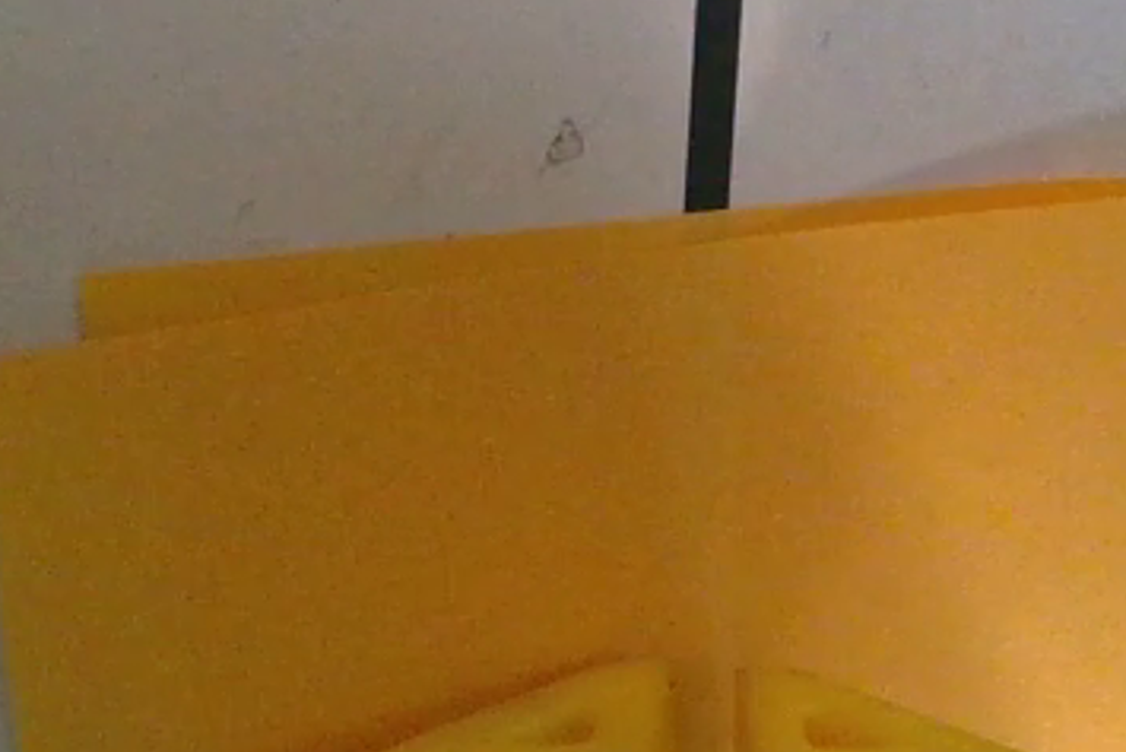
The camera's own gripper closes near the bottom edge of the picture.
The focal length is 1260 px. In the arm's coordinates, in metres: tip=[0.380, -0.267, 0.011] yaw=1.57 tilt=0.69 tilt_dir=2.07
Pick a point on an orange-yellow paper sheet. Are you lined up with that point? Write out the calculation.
Orange-yellow paper sheet: at (883, 448)
Spot straight below the gripper: (695, 724)
Offset right in the picture: about 0.016 m
Offset up in the picture: about 0.019 m
Picture right, in the arm's axes = (cos(yaw), sin(yaw)) = (cos(1.57), sin(1.57)) = (0.001, 1.000)
Picture up, in the arm's axes = (-sin(yaw), cos(yaw)) = (-1.000, 0.001)
Move = offset right * picture right + offset up * picture up = 0.016 * (0.001, 1.000) + 0.019 * (-1.000, 0.001) = (-0.019, 0.016) m
Goal = tip + move = (0.380, -0.267) + (-0.019, 0.016) = (0.361, -0.251) m
Length of the move = sqrt((-0.019)^2 + 0.016^2) = 0.025 m
Lined up (within 0.02 m)? 0.025 >= 0.02, so no
